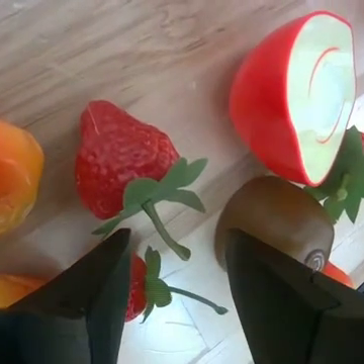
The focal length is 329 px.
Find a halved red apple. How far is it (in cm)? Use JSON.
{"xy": [294, 92], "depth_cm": 9.1}
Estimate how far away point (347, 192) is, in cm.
12.8
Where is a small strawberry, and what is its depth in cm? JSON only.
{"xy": [140, 288], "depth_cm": 10.7}
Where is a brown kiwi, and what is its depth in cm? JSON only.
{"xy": [273, 217], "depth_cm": 12.6}
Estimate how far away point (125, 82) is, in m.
0.10
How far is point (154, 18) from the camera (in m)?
0.10
